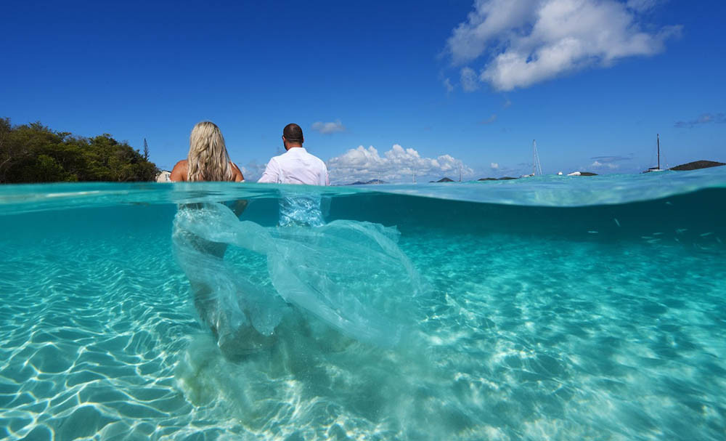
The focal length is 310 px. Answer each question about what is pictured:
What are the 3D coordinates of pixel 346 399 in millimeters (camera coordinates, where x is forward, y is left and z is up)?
(3445, 183, -2010)

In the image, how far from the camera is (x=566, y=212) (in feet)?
51.1

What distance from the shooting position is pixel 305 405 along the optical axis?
11.1 ft

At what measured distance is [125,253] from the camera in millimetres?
14609

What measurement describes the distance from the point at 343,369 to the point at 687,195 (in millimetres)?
12518

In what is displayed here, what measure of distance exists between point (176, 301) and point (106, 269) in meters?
5.64

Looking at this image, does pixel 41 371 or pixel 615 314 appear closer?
pixel 41 371

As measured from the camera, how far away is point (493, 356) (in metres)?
4.42

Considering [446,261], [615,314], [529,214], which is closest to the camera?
[615,314]

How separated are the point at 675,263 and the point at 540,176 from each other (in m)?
5.42

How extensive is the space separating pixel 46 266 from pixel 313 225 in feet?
40.3

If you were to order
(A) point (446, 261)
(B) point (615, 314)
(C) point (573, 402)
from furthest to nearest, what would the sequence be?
(A) point (446, 261) > (B) point (615, 314) > (C) point (573, 402)

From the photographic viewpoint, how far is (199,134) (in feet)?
12.2

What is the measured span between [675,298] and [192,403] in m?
9.41

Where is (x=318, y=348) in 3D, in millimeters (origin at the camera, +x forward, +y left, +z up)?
(4289, 623, -1783)

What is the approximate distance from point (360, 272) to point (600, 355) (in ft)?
12.1

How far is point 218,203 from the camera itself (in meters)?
4.43

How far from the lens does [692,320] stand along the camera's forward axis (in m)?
5.63

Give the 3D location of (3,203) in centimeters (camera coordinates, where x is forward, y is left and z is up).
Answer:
(845, 989, 48)

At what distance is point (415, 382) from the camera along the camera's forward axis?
3.72 metres

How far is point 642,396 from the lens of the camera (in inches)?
142

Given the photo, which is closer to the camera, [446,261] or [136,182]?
[136,182]

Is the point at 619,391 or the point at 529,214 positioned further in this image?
the point at 529,214
